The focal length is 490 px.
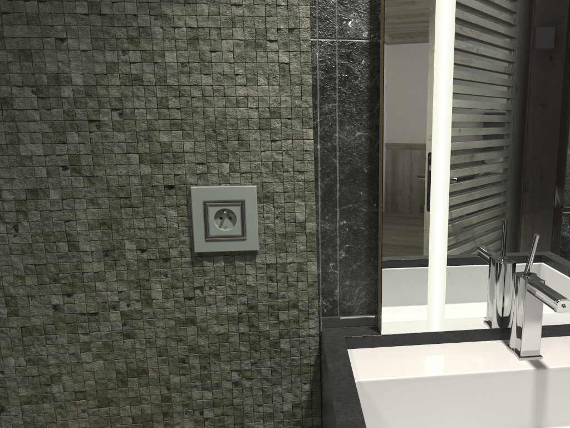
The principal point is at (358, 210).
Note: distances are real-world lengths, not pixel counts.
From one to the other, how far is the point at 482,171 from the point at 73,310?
2.76 feet

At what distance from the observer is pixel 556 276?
102 cm

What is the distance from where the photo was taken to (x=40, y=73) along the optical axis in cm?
86

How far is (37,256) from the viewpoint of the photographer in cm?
92

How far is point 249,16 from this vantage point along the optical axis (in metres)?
0.89

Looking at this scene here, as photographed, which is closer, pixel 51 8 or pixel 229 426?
pixel 51 8

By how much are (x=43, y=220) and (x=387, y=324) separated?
69 centimetres

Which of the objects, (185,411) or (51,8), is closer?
(51,8)

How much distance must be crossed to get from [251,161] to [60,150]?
0.34 meters

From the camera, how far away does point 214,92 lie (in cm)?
91

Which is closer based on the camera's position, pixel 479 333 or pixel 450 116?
pixel 450 116

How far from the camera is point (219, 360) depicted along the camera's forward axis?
1.00 meters

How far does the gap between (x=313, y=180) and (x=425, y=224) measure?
0.78ft

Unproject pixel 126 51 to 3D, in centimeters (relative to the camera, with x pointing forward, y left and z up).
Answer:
(88, 42, 29)

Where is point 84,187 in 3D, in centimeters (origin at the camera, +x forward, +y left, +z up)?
(91, 51, 4)

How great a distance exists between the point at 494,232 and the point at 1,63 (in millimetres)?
958

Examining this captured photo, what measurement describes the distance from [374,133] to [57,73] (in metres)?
0.58

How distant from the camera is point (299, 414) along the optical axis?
105 cm

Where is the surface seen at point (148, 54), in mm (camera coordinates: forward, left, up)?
(880, 379, 281)

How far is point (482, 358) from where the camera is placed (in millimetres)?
950

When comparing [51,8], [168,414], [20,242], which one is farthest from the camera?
[168,414]

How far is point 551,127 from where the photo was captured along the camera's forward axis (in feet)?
3.15

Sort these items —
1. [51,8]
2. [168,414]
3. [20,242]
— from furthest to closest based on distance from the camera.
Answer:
[168,414] → [20,242] → [51,8]
